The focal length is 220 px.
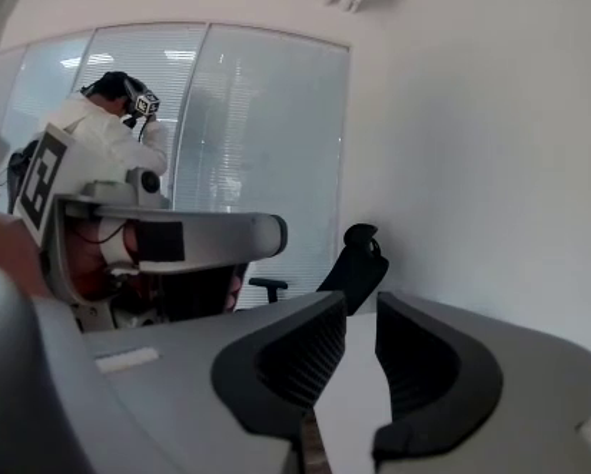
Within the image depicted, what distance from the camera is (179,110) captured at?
1.220 metres

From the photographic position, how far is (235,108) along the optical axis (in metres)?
1.238

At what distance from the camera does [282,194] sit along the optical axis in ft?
4.458

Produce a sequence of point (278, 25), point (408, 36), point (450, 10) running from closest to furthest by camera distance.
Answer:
point (450, 10) < point (408, 36) < point (278, 25)

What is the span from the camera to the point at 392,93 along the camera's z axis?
1.093 m

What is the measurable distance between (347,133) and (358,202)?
0.477 meters

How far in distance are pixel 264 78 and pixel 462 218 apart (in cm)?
141.6

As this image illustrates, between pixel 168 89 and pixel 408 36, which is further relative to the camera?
pixel 168 89

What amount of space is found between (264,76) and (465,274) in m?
1.573

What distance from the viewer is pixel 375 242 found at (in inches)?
45.05

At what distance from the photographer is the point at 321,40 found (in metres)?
1.151

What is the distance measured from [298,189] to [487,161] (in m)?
1.061

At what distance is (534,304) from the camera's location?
0.368m

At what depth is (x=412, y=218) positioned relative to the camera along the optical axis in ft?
3.155

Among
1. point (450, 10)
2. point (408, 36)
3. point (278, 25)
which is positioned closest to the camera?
point (450, 10)

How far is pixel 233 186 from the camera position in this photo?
1.334 metres

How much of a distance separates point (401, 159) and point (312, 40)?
1096 mm

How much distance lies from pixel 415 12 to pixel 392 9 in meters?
0.455

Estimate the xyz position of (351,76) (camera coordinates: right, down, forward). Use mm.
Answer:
(338, -1122, 1215)

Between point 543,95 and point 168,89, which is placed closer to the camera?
point 543,95

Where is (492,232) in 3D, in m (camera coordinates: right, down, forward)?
(0.617, 0.020, 0.509)

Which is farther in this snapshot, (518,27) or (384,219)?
(384,219)

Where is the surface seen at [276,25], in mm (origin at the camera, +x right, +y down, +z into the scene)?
(-244, -1450, 1112)
